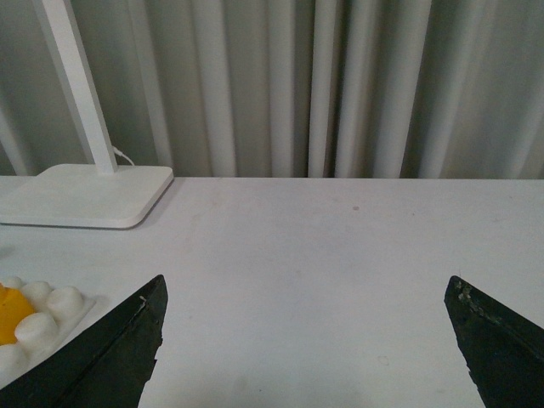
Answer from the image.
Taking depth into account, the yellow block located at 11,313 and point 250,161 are 17 inches apart.
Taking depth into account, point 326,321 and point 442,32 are 17 inches apart.
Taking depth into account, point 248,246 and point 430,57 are 15 inches apart.
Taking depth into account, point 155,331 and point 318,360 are 8 inches apart.
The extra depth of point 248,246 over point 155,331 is 13 inches.
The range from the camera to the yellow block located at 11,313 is 11 inches.
